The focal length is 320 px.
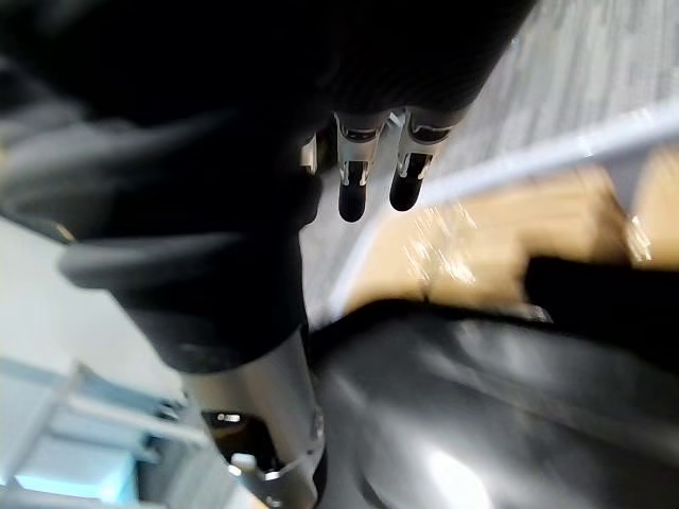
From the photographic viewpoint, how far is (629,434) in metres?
0.124

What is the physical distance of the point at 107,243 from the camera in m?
0.054

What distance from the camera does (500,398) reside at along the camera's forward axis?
0.203 meters

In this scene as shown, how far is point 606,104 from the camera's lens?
0.697 m

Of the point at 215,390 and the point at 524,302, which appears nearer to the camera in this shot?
the point at 215,390

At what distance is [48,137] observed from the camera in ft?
0.150

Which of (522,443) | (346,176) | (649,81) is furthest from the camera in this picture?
(649,81)

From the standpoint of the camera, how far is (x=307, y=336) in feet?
0.303

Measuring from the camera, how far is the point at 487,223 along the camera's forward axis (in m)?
0.209

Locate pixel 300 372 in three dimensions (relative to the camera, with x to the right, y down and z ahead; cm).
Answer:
(-0.9, 3.1, 9.4)

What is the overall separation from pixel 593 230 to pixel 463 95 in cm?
13.3

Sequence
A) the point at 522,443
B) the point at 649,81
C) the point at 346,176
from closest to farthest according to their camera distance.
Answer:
the point at 346,176 → the point at 522,443 → the point at 649,81

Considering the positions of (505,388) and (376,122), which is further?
(505,388)

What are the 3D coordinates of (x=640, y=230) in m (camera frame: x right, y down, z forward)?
(0.139, -0.016, 0.141)

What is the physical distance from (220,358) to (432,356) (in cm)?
19.9

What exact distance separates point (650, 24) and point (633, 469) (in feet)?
3.398

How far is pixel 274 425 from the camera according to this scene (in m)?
0.095

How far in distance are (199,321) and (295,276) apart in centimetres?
2.2

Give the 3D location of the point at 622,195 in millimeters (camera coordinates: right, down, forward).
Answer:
(141, -35, 152)

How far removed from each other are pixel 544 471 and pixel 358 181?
191mm

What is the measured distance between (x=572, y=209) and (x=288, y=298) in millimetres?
173

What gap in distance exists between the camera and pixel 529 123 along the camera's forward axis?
84.9 centimetres

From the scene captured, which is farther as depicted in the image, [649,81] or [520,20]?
[649,81]
